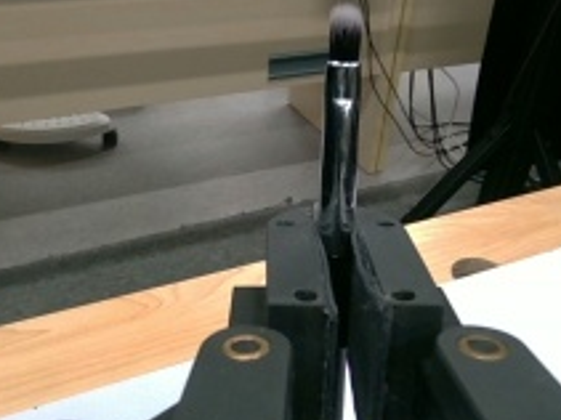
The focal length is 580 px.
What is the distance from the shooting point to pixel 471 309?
0.409m

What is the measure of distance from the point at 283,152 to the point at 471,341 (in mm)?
1834

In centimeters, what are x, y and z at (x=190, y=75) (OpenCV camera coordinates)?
(-21.8, -32.3, 139.6)

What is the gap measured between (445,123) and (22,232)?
4.442 ft

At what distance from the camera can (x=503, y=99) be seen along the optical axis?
1.473 meters

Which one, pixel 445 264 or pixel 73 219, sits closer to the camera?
pixel 445 264

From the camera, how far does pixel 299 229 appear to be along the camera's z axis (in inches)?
4.07

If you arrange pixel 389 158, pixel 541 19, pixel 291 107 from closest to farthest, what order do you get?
pixel 541 19 < pixel 389 158 < pixel 291 107

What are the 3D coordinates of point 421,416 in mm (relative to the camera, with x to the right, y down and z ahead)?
(20, 29, 80)

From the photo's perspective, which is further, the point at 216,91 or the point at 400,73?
the point at 400,73

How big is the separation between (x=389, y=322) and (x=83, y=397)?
298 millimetres

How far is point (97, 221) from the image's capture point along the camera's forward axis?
152.5 centimetres

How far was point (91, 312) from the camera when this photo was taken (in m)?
0.413

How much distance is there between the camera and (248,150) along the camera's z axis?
1894mm

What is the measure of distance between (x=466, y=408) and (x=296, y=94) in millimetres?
2147

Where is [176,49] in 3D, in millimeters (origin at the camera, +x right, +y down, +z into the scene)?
(-240, -372, 1343)

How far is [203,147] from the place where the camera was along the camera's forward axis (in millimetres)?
1891

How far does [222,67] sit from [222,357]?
1407mm

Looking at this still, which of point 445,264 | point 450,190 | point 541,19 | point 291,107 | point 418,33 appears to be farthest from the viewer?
point 291,107

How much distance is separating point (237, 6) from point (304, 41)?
0.683ft

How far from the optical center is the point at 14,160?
5.800 feet

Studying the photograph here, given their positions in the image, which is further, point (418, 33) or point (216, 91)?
point (418, 33)

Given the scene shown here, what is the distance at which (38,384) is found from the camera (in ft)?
1.173
